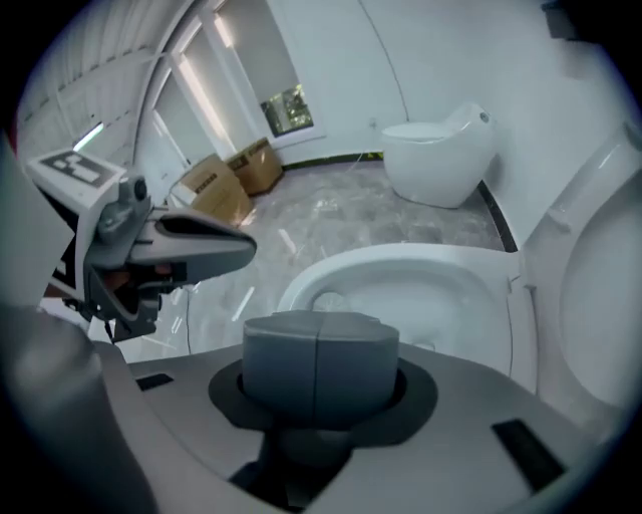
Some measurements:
Out of pixel (281, 207) and pixel (391, 282), the one further from the camera is pixel (281, 207).
Along the camera's viewing axis, pixel (282, 240) is 100.1 centimetres out.
Relative to the camera, pixel (221, 335) sits at a depth of 67.9 centimetres.
